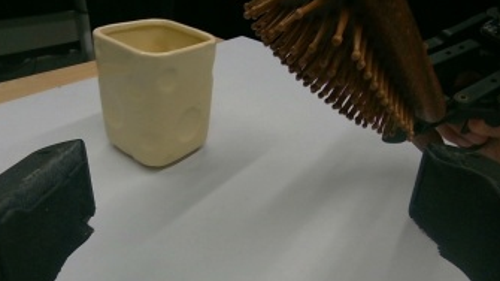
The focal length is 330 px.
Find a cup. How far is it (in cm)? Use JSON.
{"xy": [163, 76], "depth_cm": 24.4}
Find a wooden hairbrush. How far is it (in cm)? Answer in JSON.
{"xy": [378, 91], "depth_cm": 15.4}
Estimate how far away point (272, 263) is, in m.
0.23
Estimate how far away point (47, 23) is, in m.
1.55
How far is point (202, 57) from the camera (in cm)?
26.6
